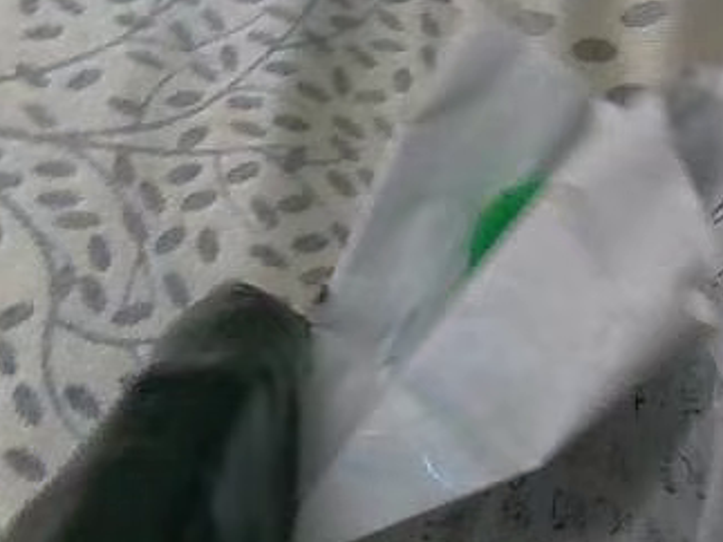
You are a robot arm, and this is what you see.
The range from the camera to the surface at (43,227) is 0.107 m.
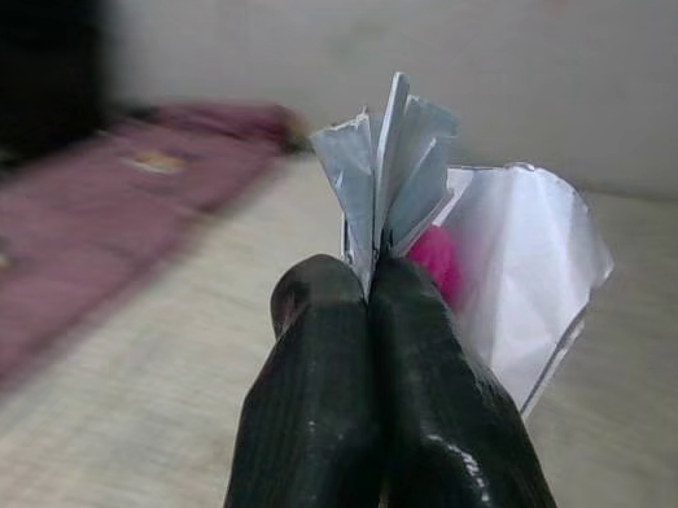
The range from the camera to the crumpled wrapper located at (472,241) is 0.119 m.
